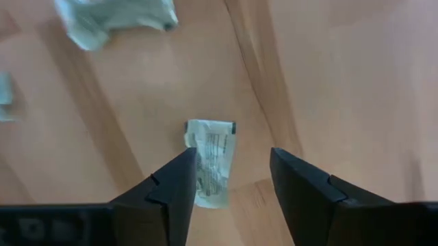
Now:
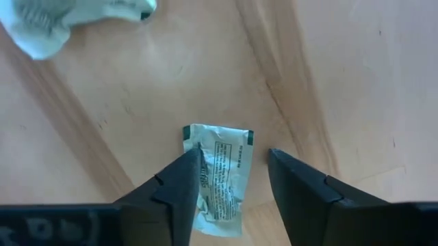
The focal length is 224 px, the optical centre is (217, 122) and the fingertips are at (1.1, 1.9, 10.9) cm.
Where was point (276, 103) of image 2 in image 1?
[258, 101]
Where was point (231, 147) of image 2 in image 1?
[218, 137]
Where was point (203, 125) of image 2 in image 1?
[198, 120]
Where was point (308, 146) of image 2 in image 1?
[283, 138]
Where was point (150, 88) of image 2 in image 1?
[164, 84]
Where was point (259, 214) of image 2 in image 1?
[240, 194]
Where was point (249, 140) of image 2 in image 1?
[233, 130]
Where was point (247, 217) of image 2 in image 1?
[231, 195]
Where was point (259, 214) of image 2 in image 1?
[240, 193]
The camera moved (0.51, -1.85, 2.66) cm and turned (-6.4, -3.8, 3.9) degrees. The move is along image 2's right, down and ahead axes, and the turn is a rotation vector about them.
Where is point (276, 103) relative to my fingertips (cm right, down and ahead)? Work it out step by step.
Match in image 1: (258, 101)
Lens distortion: small
With the camera's turn undone = (258, 101) rotated by (6.4, 3.8, -3.9) degrees = (272, 72)
Shift in y = 72 - 103 = -31 px
Pixels from centre = 72 - 122 = -50 px
Depth = (focal length * move down - pixels from centre * move ahead) / shift = (224 * (-1.85) - (-50) * 2.66) / (-31) = (-414.4 - (-133)) / (-31) = -281.4 / (-31) = 9.1 cm
Right of the camera = (x - centre x) * depth / focal length = (276 - 217) * 9.1 / 224 = 2.4 cm
Down from the camera = (y - centre y) * depth / focal length = (103 - 122) * 9.1 / 224 = -0.8 cm
From the fingertips = (right, down, depth) - fingertips = (2.4, -0.8, 9.1) - (1.1, 1.9, 10.9) = (1.3, -2.7, -1.8) cm
Between the fingers? no
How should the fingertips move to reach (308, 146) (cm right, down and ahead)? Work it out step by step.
Match in image 1: (283, 138)
Lens distortion: small
With the camera's turn undone = (283, 138) rotated by (6.4, 3.8, -3.9) degrees = (300, 108)
Shift in y = 108 - 146 = -38 px
Pixels from centre = 108 - 122 = -14 px
Depth = (focal length * move down - pixels from centre * move ahead) / shift = (224 * (-1.85) - (-14) * 2.66) / (-38) = (-414.4 - (-37.24)) / (-38) = -377.16 / (-38) = 9.9 cm
Right of the camera = (x - centre x) * depth / focal length = (308 - 217) * 9.9 / 224 = 4.0 cm
Down from the camera = (y - centre y) * depth / focal length = (146 - 122) * 9.9 / 224 = 1.1 cm
From the fingertips = (right, down, depth) - fingertips = (4.0, 1.1, 9.9) - (1.1, 1.9, 10.9) = (2.9, -0.8, -1.0) cm
Between the fingers? maybe
